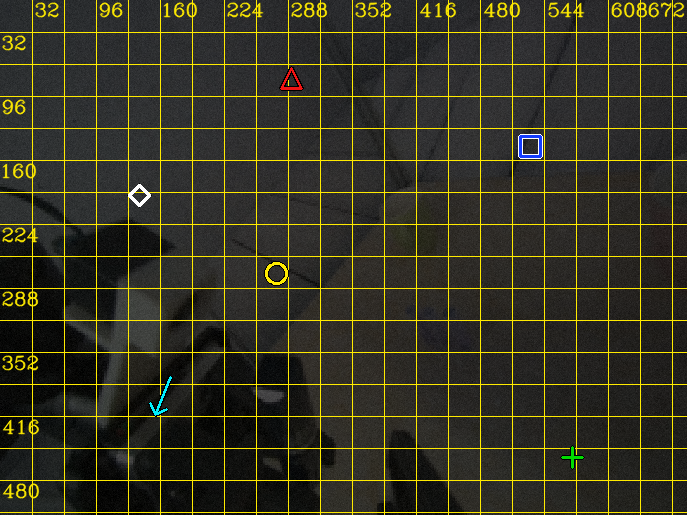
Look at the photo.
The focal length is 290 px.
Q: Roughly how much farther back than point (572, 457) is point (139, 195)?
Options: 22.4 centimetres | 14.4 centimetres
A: 22.4 centimetres
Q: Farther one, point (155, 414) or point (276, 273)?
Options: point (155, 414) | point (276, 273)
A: point (276, 273)
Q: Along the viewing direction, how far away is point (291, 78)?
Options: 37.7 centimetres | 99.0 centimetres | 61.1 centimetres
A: 61.1 centimetres
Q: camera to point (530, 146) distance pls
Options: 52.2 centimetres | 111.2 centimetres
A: 52.2 centimetres
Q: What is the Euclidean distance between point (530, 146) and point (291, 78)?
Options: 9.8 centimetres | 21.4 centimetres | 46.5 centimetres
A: 46.5 centimetres
